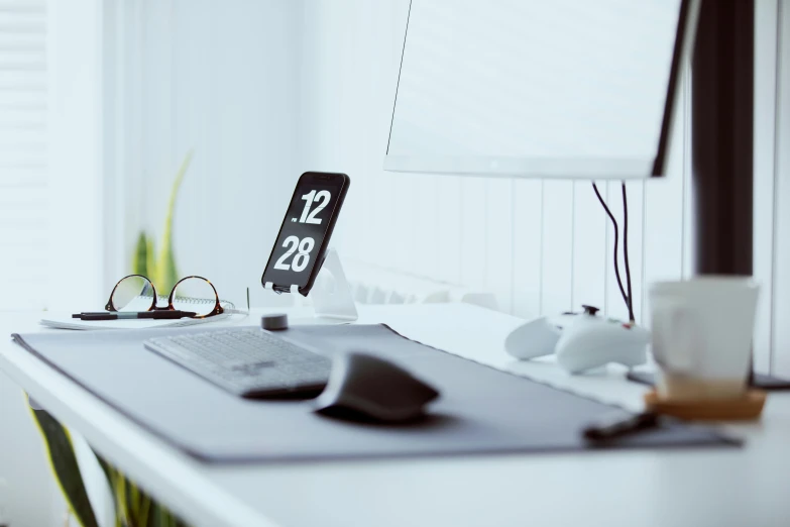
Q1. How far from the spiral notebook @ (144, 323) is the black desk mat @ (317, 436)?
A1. ~0.62 metres

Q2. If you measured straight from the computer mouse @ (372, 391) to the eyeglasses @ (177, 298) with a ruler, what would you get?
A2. ~0.69 metres

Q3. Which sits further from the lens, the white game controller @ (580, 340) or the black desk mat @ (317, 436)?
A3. the white game controller

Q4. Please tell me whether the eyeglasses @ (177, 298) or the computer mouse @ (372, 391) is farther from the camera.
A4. the eyeglasses

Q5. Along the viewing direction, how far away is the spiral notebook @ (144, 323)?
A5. ~1.74 metres

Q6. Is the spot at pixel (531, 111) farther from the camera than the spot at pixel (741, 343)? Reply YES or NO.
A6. YES

